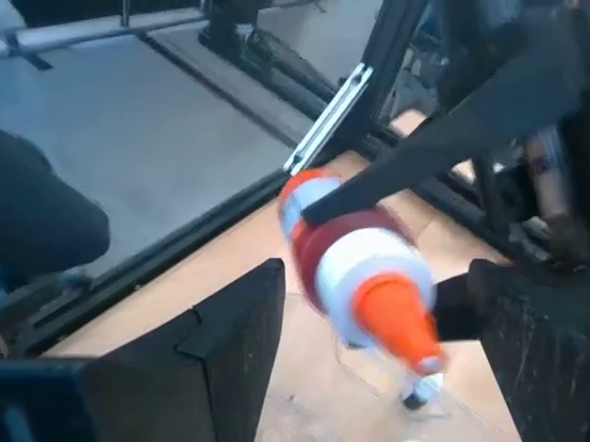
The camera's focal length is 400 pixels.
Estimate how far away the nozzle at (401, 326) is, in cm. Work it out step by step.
Real size ≈ 1.2 cm
Opposite edges: (376, 339), (428, 314)
Size in pixels = sqrt((428 - 376)^2 + (339 - 314)^2) = 58 px
Distance from the camera = focal length * real size / size in pixels = 400 * 1.2 / 58 = 8.3 cm
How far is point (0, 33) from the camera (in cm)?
165.1
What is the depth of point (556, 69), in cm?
10.1
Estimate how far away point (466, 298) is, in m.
0.11
